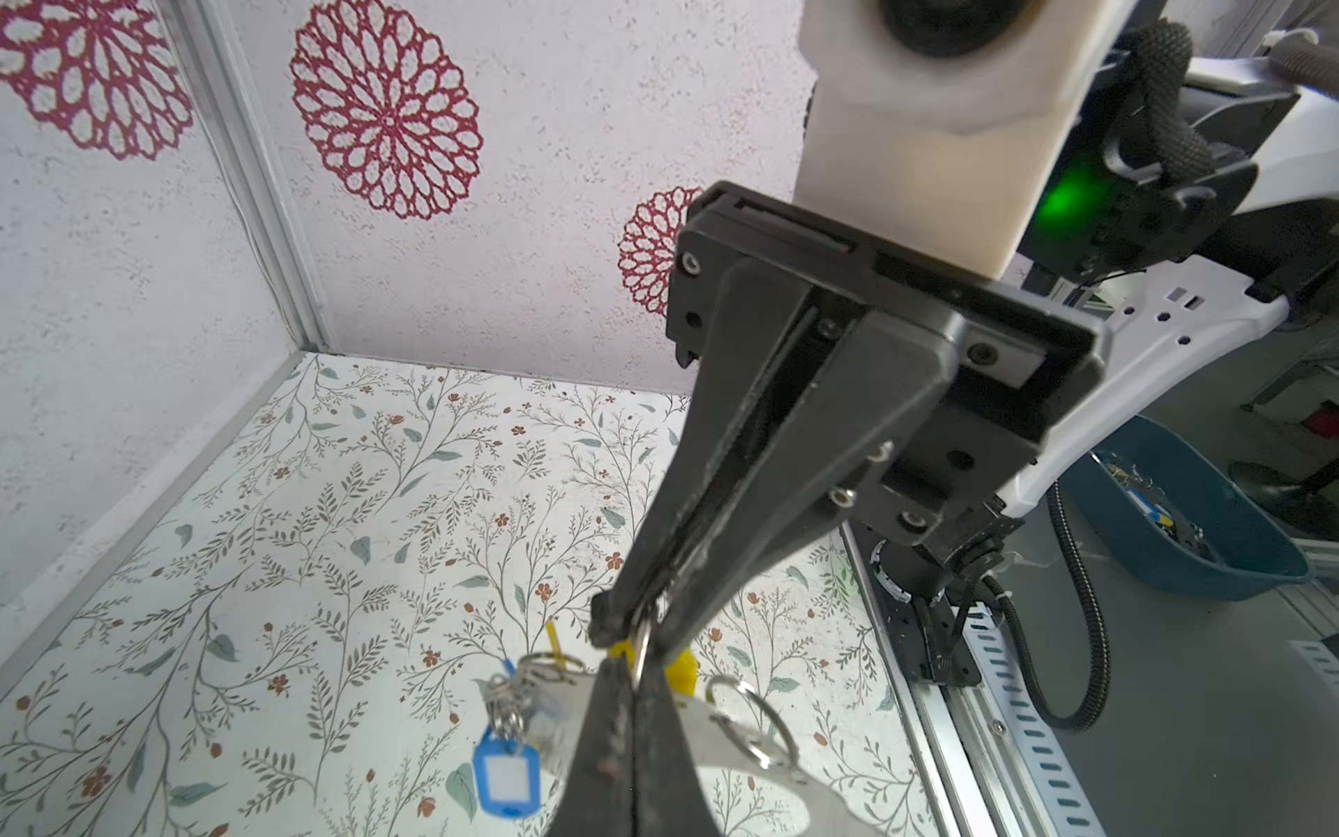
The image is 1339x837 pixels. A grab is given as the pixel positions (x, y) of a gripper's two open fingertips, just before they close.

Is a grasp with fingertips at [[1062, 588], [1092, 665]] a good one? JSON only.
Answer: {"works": false, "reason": "finger_hits_object"}

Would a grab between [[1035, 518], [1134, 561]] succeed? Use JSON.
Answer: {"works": false, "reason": "finger_hits_object"}

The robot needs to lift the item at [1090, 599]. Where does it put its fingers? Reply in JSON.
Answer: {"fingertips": [[1045, 580], [1143, 603]]}

